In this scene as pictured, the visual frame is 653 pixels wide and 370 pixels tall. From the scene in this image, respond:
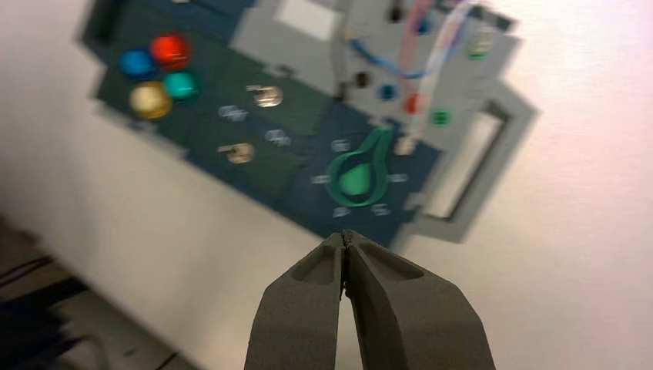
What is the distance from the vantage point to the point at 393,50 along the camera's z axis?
0.846 ft

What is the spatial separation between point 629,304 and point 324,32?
0.364 meters

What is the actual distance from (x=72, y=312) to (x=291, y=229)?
1.535 ft

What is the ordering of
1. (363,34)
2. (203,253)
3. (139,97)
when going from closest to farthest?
(363,34) → (139,97) → (203,253)

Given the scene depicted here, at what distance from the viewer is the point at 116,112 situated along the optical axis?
30.2 cm

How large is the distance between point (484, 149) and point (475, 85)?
50 mm

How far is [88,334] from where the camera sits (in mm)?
536

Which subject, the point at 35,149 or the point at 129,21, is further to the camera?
the point at 35,149

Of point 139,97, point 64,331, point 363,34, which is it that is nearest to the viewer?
point 363,34

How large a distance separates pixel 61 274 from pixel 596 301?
0.800m

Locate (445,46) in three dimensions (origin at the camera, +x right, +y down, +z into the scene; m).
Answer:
(0.093, -0.105, 0.251)

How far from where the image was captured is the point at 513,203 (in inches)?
12.12

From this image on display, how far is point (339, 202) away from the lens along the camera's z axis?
272 mm

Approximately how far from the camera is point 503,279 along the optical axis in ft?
1.012

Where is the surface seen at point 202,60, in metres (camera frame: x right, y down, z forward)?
(-0.106, -0.107, 0.285)

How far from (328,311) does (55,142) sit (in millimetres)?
497

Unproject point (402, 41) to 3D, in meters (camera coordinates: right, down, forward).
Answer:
(0.061, -0.112, 0.256)

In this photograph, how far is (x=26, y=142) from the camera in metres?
0.425

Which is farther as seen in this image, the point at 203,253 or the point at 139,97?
the point at 203,253

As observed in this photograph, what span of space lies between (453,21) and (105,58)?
30.5 cm

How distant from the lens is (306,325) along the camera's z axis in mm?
70

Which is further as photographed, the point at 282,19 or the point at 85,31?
the point at 85,31

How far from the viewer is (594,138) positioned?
29.0 cm
